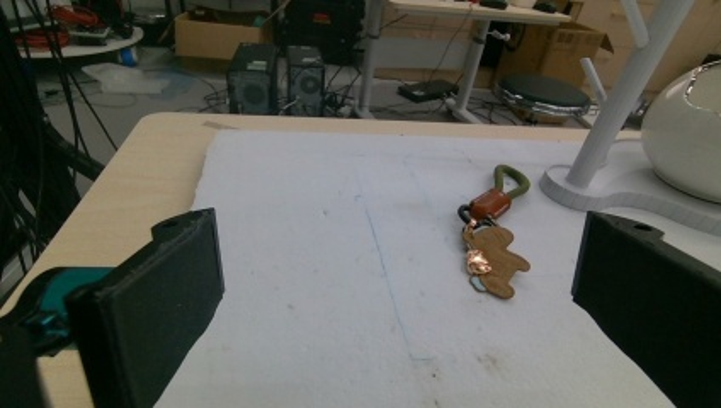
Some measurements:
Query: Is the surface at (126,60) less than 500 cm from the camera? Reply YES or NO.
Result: YES
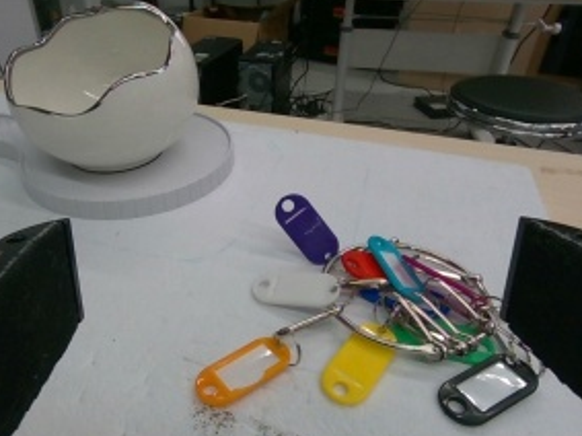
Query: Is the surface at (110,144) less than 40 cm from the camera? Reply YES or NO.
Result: YES
